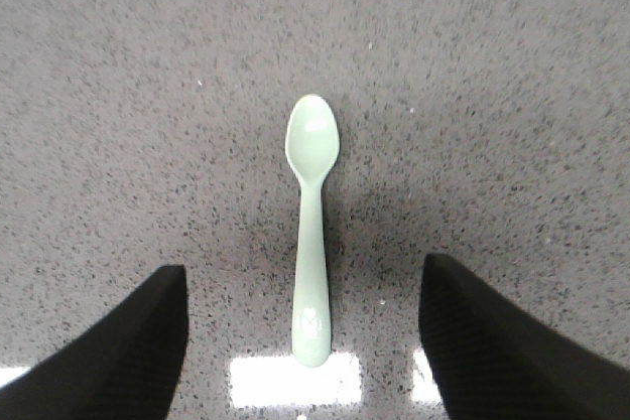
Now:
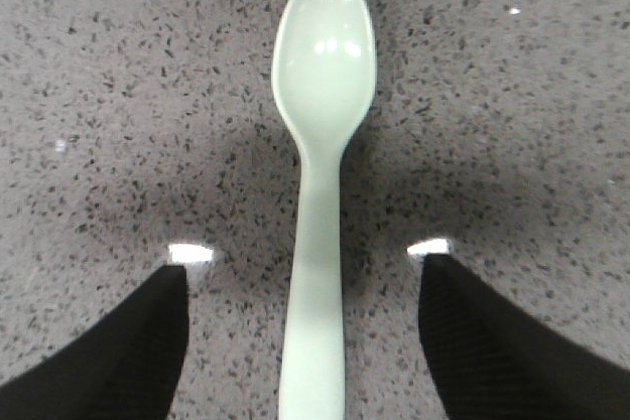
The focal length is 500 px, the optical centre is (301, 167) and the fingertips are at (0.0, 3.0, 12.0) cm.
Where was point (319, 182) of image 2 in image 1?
[310, 195]
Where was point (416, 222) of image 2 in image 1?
[368, 223]
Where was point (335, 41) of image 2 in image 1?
[316, 126]
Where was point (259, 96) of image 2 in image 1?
[280, 160]
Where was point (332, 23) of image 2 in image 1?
[314, 118]
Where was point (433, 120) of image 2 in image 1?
[373, 167]
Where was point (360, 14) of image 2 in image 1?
[328, 113]
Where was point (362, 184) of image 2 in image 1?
[336, 204]
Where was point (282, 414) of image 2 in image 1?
[294, 334]
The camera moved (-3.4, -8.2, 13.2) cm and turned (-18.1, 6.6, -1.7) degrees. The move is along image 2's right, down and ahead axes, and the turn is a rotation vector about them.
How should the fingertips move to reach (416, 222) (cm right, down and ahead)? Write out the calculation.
In image 1: (368, 223)
Lens distortion: small
Without the rotation = (368, 223) rotated by (18.1, -6.6, 1.7) degrees = (311, 65)
Shift in y = 65 - 222 = -157 px
Pixels from centre = 65 - 167 = -102 px
Depth = (focal length * move down - pixels from centre * move ahead) / shift = (500 * (-8.2) - (-102) * 13.2) / (-157) = (-4100 - (-1346.4)) / (-157) = -2753.6 / (-157) = 17.5 cm
Right of the camera = (x - centre x) * depth / focal length = (416 - 301) * 17.5 / 500 = 4.0 cm
Down from the camera = (y - centre y) * depth / focal length = (222 - 167) * 17.5 / 500 = 1.9 cm
Offset = (right, down, depth) - fingertips = (4.0, 1.9, 17.5) - (0.0, 3.0, 12.0) = (4.0, -1.1, 5.5) cm
Between the fingers? no
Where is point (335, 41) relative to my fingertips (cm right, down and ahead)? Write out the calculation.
In image 1: (316, 126)
Lens distortion: small
Without the rotation = (316, 126) rotated by (18.1, -6.6, 1.7) degrees = (260, -44)
Shift in y = -44 - 41 = -85 px
Pixels from centre = -44 - 167 = -211 px
Depth = (focal length * move down - pixels from centre * move ahead) / shift = (500 * (-8.2) - (-211) * 13.2) / (-85) = (-4100 - (-2785.2)) / (-85) = -1314.8 / (-85) = 15.5 cm
Right of the camera = (x - centre x) * depth / focal length = (335 - 301) * 15.5 / 500 = 1.1 cm
Down from the camera = (y - centre y) * depth / focal length = (41 - 167) * 15.5 / 500 = -3.9 cm
Offset = (right, down, depth) - fingertips = (1.1, -3.9, 15.5) - (0.0, 3.0, 12.0) = (1.1, -6.9, 3.5) cm
Between the fingers? no
